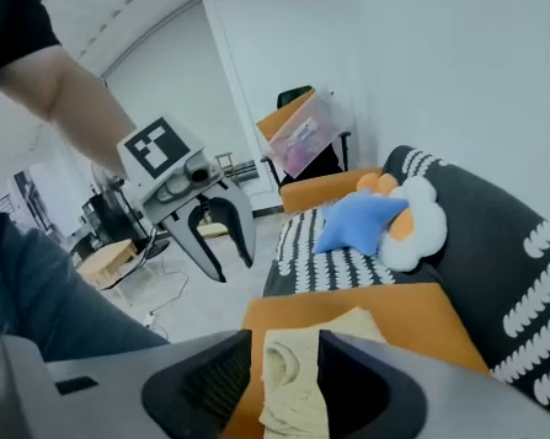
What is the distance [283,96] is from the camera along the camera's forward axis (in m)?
1.516

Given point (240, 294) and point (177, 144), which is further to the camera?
point (240, 294)

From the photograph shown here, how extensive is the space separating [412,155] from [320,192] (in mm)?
494

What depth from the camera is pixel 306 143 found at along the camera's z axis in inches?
48.41

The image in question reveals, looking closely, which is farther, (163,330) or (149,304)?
(149,304)

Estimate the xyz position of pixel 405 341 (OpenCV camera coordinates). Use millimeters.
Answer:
(241, 221, 253)

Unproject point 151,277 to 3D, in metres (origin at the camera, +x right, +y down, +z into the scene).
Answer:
(-1.360, 0.602, 1.793)

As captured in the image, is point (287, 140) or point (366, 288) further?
point (287, 140)

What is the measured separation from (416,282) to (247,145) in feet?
6.334

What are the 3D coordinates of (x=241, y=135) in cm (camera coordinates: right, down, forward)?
(-35.4, -88.7, 190.9)

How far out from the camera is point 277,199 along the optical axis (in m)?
2.215

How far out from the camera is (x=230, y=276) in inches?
56.59

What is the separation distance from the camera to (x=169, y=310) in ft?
4.102

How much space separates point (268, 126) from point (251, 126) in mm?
395

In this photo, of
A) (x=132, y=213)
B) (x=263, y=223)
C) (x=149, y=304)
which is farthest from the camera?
(x=132, y=213)

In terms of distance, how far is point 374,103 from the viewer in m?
1.078

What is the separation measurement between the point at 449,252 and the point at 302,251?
0.499m

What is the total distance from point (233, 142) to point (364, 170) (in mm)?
1496

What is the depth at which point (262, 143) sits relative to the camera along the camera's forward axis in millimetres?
1830

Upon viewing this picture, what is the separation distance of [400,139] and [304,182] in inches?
22.08

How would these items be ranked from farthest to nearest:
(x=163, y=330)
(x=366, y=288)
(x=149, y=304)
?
(x=149, y=304)
(x=163, y=330)
(x=366, y=288)

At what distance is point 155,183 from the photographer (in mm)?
178

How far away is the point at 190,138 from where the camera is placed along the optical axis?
19.7cm
